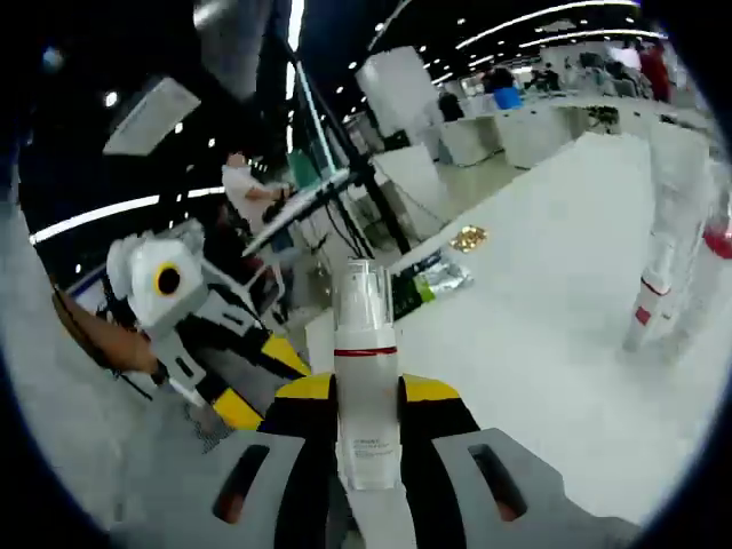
Operator: How far is the surface at (471, 156) from me, looking through this camera? Measure in m. Digits only.
Robot: 3.128
Operator: Tell me how far into the scene the surface at (543, 344) sits, measured from the camera. Measure in m. Digits only.
Robot: 0.192
Operator: What's the depth to the surface at (358, 476)? Measure in m. Digits only.
Robot: 0.090
Operator: how far between the surface at (543, 344) and the surface at (471, 156)
Measure in m. Digits only.
Robot: 3.707
